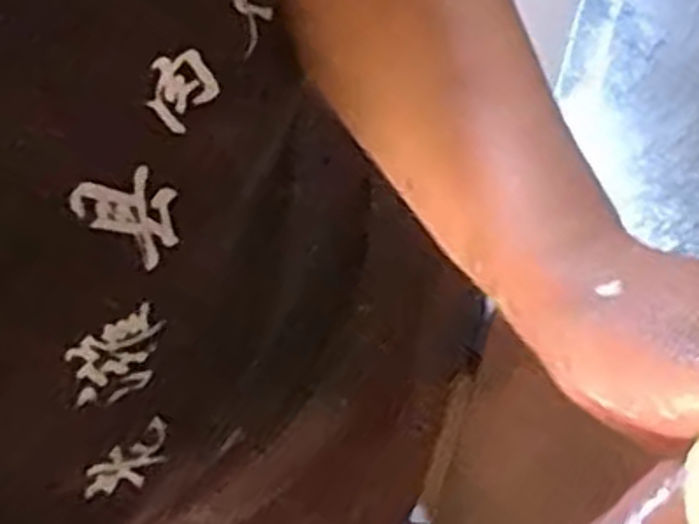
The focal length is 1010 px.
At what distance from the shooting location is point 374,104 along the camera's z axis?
0.332 meters

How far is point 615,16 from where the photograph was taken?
603 mm

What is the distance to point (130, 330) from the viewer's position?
0.940 feet

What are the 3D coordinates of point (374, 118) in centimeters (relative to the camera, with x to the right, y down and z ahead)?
(0.9, -4.7, 33.3)

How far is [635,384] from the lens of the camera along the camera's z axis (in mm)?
246

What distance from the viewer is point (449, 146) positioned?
30.7 centimetres

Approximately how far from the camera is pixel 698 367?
0.228 meters

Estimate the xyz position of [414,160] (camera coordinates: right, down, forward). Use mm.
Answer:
(21, -32, 321)

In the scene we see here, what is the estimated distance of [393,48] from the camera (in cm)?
32.6

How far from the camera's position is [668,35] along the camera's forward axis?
0.596m

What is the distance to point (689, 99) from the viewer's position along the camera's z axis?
585 millimetres

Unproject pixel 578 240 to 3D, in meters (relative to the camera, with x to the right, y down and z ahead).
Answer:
(0.063, -0.006, 0.273)
